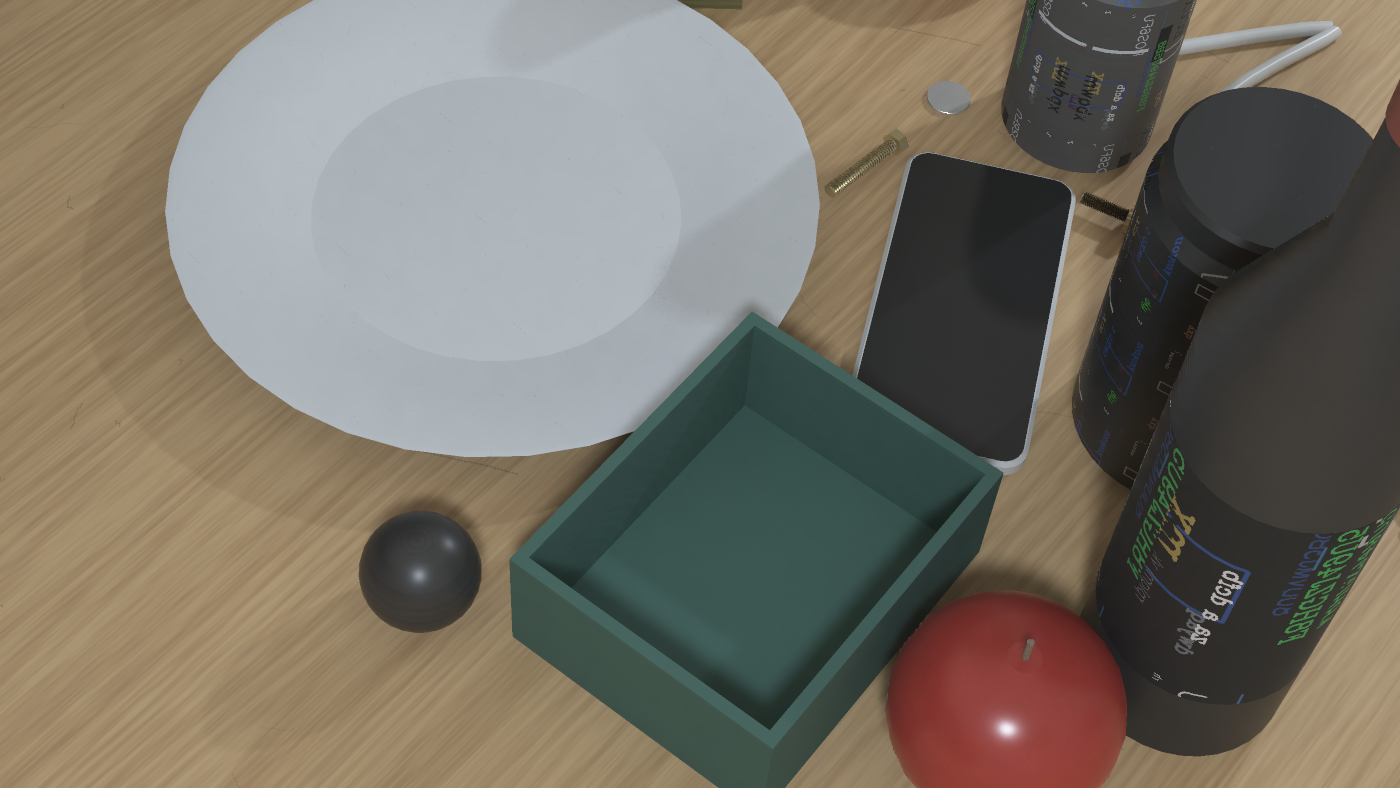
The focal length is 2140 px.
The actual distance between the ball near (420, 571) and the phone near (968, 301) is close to 0.254 m.
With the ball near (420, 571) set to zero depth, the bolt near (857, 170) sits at 0.158 m.
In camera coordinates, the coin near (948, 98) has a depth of 0.917 m.
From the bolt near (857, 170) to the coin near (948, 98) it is 0.063 m.
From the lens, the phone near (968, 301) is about 0.847 m away.
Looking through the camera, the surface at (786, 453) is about 0.807 m away.
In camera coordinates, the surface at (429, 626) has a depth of 0.738 m.
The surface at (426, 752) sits 0.732 m from the camera.
